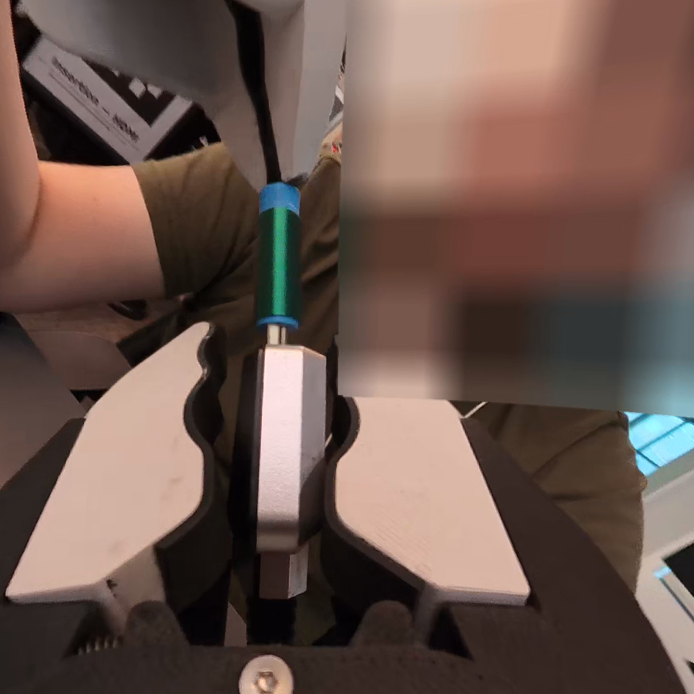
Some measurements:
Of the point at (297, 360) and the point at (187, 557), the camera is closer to the point at (187, 557).
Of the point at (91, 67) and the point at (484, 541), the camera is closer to the point at (484, 541).
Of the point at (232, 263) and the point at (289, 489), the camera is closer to the point at (289, 489).
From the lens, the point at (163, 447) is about 8 centimetres away.
